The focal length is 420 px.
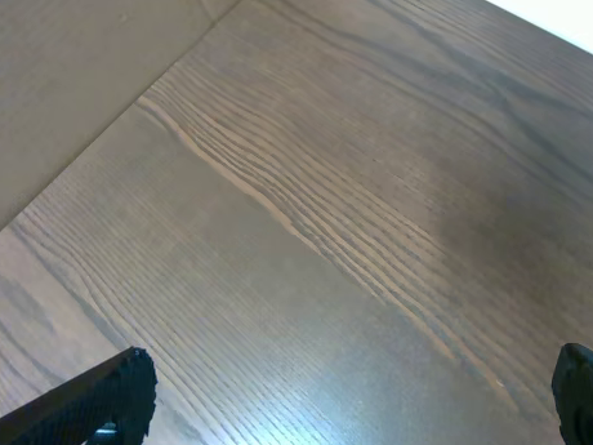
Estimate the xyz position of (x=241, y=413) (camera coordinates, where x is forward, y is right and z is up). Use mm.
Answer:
(378, -47, -169)

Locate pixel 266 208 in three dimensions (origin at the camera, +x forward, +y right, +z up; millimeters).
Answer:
(438, -30, 15)

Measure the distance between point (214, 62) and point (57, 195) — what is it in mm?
233

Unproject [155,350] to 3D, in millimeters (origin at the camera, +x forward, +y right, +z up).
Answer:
(414, -132, -121)

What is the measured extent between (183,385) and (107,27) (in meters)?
0.363

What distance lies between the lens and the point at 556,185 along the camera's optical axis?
381 millimetres

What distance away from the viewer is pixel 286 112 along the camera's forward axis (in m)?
0.470

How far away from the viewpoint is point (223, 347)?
1.315 feet

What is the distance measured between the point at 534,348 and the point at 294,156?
296mm

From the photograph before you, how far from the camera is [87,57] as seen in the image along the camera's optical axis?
451 millimetres

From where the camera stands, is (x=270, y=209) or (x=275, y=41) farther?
(x=275, y=41)

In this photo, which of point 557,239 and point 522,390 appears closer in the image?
point 522,390

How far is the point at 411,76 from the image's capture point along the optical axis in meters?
0.453

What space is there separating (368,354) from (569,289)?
19.1cm

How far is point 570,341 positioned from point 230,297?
31.2cm

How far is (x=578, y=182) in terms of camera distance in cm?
37.8

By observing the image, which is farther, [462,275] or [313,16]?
[313,16]

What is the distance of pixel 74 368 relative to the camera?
42.6 cm

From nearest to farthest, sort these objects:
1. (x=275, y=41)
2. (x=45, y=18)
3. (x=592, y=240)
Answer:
(x=592, y=240)
(x=45, y=18)
(x=275, y=41)

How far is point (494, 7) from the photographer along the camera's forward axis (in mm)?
460

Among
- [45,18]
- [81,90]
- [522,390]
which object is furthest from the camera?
[81,90]

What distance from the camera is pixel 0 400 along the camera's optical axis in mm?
431

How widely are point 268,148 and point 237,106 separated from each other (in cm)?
6.9
